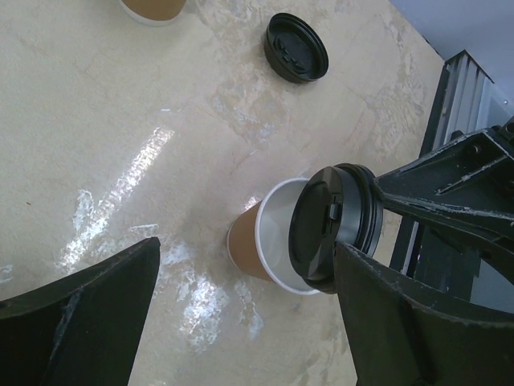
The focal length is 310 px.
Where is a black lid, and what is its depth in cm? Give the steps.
Pixel: (295, 50)
Edge pixels: (268, 24), (320, 76)
Span in the image = √((320 − 268)² + (76 − 24)²) = 74 px
Real span ≈ 8.8 cm
Distance from the camera = focal length × real span ÷ span in the image = 310 × 8.8 ÷ 74 = 36.9 cm
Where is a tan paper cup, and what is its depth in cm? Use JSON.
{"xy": [271, 223], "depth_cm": 33.2}
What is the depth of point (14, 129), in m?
0.244
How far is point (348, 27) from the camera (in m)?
0.463
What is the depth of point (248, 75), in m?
0.360
